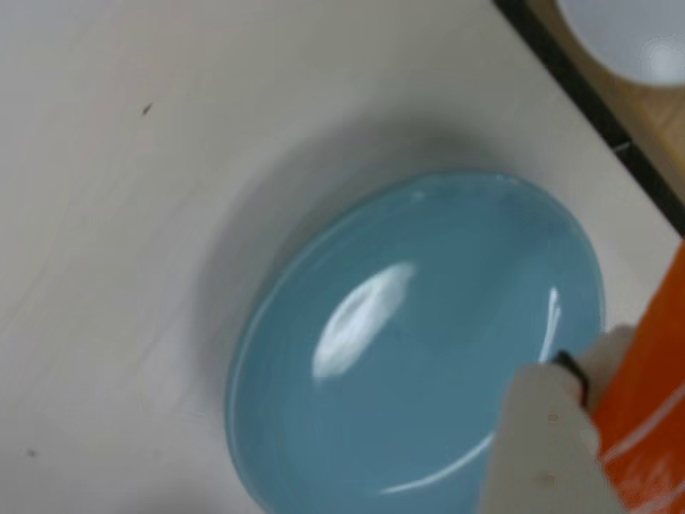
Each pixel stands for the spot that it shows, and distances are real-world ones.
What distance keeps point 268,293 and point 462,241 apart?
0.239 feet

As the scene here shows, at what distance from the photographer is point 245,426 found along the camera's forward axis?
0.24 m

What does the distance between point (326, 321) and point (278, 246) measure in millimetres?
33

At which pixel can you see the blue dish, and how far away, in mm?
(419, 343), 266 mm

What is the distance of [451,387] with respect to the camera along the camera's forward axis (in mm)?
280

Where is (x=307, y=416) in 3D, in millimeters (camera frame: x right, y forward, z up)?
(-21, 254, -59)

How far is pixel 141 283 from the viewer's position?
21.8 centimetres

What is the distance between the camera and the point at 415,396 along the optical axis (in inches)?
10.81

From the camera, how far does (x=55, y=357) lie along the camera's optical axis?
0.21 meters

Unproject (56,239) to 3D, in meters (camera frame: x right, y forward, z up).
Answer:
(-0.092, 0.202, 0.004)

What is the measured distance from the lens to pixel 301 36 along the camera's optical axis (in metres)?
0.21

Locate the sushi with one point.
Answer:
[651, 396]

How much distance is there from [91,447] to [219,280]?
71 millimetres

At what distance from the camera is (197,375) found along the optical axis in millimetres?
237

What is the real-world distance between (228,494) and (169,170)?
0.12 m

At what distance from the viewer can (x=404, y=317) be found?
0.26 m
